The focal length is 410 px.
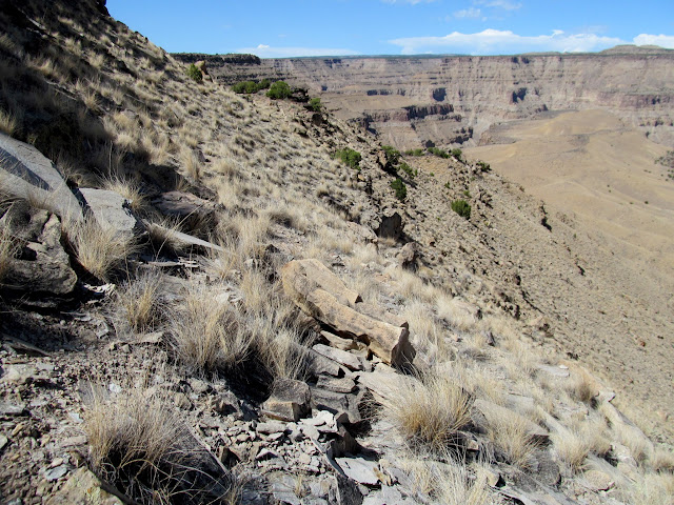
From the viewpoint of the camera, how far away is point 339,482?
2029 millimetres

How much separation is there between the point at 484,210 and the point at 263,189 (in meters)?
17.1

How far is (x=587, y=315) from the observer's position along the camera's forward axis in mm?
15477

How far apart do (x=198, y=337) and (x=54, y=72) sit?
8.82m

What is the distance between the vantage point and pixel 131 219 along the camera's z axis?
3.79m

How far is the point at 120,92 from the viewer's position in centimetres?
1018

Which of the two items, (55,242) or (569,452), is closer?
(55,242)

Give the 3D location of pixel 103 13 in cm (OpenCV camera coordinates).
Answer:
(-1026, -1053, 1792)

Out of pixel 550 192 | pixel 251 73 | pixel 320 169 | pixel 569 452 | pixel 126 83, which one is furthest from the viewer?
pixel 251 73

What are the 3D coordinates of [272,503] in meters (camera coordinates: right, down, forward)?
(-0.28, 1.10, 1.79)

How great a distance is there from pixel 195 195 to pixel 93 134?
1.87 meters

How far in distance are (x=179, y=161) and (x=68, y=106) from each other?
199cm

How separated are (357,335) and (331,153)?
1476cm

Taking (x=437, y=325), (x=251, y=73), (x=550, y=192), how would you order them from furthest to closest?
1. (x=251, y=73)
2. (x=550, y=192)
3. (x=437, y=325)

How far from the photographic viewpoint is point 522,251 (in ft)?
64.7

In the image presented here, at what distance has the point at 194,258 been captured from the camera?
165 inches

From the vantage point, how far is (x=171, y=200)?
552 cm

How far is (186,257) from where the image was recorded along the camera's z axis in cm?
420

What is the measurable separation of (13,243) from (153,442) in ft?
5.95

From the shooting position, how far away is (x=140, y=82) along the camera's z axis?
490 inches

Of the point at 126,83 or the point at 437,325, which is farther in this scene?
the point at 126,83

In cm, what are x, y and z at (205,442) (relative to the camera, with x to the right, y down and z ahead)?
(-63, 91, 196)
